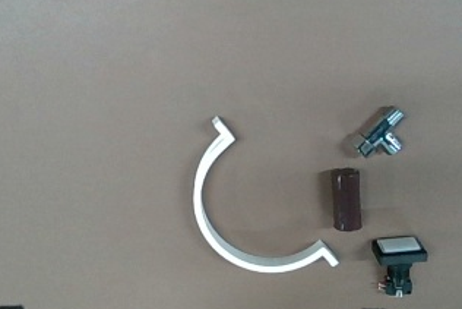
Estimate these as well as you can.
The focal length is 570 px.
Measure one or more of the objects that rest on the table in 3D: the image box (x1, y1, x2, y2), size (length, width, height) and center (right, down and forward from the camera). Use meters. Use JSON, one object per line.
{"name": "white curved plastic part", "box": [193, 117, 339, 274], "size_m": [0.197, 0.093, 0.021], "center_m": [0.015, 0.063, 0.600]}
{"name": "dark brown cylinder", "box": [330, 168, 363, 231], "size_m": [0.063, 0.028, 0.022], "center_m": [0.120, 0.045, 0.599]}

